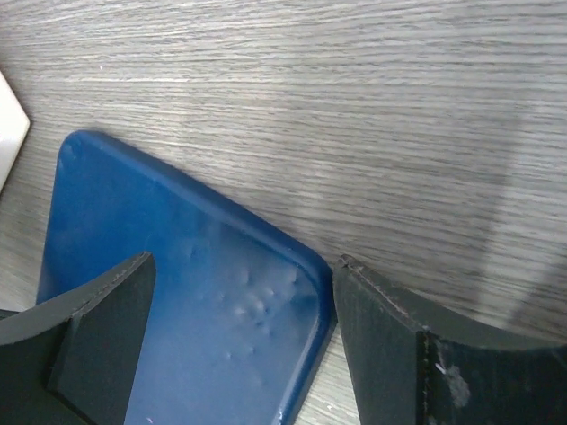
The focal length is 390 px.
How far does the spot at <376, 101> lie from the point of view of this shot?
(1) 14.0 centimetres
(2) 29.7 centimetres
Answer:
1
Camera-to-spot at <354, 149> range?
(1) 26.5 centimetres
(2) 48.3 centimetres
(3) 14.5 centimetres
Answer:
3
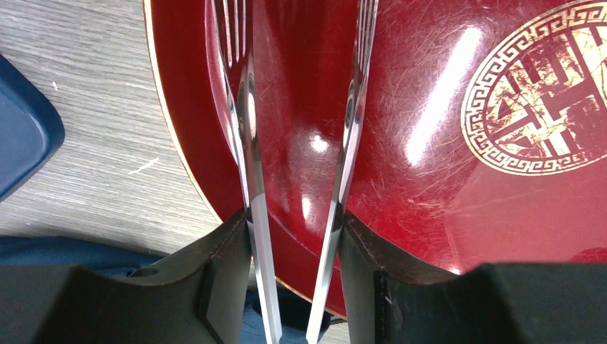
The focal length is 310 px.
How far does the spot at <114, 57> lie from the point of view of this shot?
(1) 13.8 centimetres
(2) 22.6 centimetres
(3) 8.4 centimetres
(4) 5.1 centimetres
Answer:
1
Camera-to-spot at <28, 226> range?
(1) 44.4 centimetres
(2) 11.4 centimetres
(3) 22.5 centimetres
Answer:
3
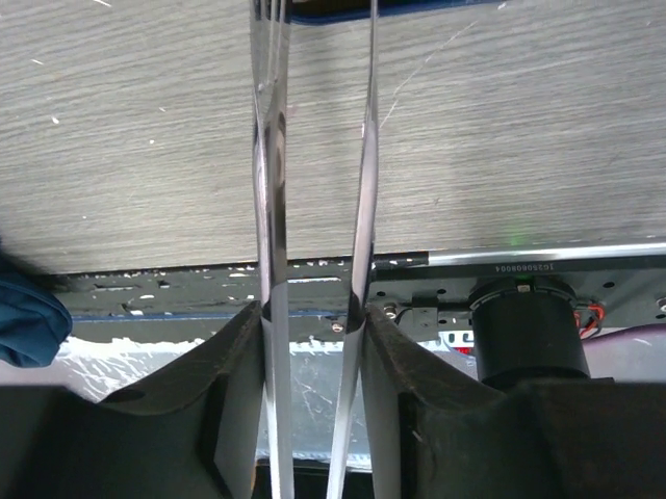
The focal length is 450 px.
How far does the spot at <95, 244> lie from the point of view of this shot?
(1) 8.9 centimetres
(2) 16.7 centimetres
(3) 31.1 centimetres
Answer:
3
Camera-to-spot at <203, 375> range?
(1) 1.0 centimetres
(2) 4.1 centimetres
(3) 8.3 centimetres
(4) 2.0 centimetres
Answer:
3
